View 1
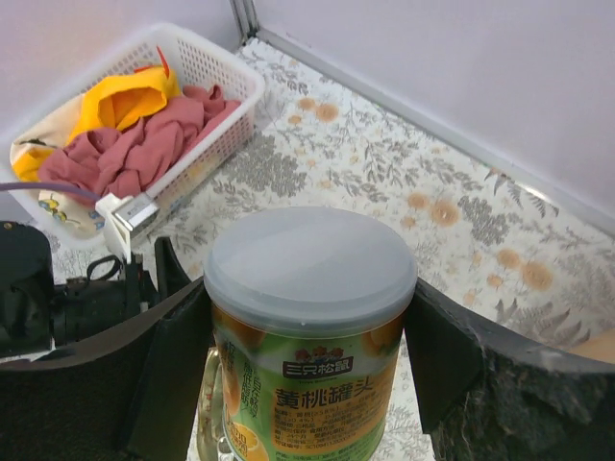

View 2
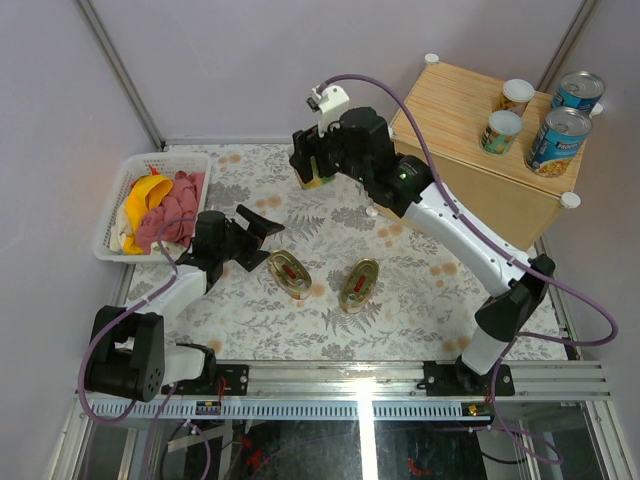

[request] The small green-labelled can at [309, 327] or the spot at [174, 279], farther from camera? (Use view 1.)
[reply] The spot at [174, 279].
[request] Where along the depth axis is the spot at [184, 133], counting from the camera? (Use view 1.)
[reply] 19.8in.
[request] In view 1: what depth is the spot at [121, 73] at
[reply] 23.6in.
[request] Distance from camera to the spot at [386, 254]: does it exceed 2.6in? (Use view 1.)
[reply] Yes.
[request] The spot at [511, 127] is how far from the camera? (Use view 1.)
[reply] 20.8in.
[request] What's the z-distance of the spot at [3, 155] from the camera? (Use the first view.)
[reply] 20.7in.
